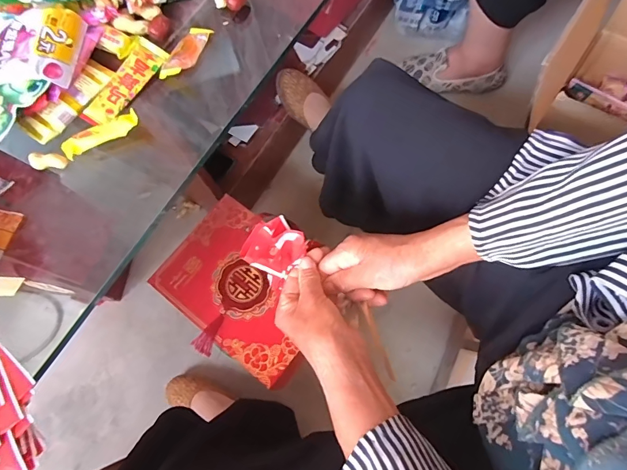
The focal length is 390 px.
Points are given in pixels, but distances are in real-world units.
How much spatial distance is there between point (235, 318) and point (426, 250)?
34.4 cm

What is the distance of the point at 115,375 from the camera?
0.778 metres

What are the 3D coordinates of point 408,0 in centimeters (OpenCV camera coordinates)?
(22.7, -56.1, 94.0)

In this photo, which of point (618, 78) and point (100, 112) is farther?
point (618, 78)

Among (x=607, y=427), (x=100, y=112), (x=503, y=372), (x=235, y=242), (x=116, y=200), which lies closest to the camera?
(x=607, y=427)

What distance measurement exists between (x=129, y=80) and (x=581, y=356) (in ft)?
1.533

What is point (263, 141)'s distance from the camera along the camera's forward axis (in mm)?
824

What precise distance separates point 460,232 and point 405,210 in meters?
0.137

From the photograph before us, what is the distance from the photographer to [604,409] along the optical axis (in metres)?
0.228

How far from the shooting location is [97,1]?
1.421 ft

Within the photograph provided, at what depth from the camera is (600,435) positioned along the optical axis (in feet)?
0.755

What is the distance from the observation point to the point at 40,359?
2.563ft

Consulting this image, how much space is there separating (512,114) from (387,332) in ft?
1.945

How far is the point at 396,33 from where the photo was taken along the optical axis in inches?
39.59

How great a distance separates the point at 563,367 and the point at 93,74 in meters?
0.504

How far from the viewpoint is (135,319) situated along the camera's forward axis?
0.824 meters

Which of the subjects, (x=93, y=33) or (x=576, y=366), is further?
(x=93, y=33)

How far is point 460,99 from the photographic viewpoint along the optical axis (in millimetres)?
930

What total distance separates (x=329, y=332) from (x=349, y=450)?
0.092m

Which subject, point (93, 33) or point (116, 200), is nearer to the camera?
point (93, 33)

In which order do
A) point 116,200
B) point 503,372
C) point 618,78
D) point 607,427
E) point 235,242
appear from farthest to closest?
1. point 116,200
2. point 618,78
3. point 235,242
4. point 503,372
5. point 607,427

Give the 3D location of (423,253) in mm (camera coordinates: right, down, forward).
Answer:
(98, 17, 350)

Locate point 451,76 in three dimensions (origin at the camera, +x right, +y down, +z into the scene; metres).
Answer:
(0.321, -0.369, 0.915)
